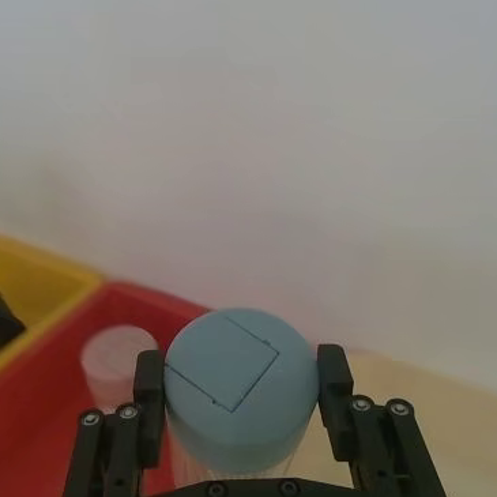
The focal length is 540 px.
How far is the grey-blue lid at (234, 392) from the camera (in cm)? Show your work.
True span ≈ 4.6 cm
Endpoints: (165, 392), (317, 392)
Apparent span = 317 − 165 = 152 px
Depth = focal length × true span ÷ apparent span = 540 × 4.6 ÷ 152 = 16.3 cm
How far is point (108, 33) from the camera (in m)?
0.328
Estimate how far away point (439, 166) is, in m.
0.266
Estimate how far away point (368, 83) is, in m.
0.263
